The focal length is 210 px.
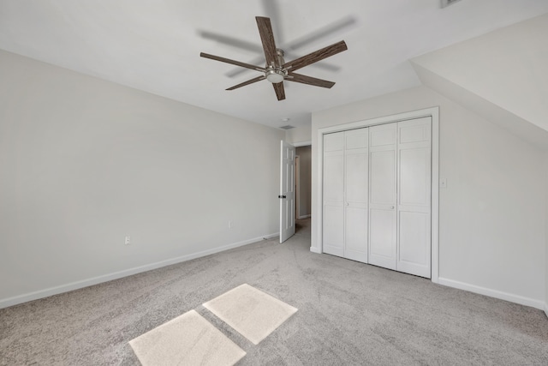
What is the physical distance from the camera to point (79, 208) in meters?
2.47

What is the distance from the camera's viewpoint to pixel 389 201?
3.05 m

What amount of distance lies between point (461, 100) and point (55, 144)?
14.9ft

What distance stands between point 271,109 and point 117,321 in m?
3.34

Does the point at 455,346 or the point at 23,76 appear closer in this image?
the point at 455,346

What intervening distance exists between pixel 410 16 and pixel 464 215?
222 centimetres

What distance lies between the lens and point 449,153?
2.55 m

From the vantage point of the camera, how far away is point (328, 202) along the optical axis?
12.1 ft

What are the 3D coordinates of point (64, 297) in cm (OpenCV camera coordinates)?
(-228, 124, 227)

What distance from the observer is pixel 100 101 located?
2.62m

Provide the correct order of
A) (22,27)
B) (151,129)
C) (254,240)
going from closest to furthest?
(22,27), (151,129), (254,240)

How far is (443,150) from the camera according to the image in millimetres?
2596

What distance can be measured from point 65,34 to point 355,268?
13.6 ft

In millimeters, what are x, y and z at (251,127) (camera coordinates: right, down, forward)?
(-474, -1161, 4355)

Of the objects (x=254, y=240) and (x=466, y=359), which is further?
(x=254, y=240)

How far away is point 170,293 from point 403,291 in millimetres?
2667

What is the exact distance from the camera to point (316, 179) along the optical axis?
380 cm

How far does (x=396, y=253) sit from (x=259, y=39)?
3.15m

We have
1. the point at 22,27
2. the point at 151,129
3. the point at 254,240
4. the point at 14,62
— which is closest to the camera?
the point at 22,27

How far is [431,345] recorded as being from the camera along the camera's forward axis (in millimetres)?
1606

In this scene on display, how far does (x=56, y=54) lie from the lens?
7.02 ft

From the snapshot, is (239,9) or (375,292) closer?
(239,9)

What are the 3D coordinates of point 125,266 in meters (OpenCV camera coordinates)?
(-1.99, 1.11, 2.80)
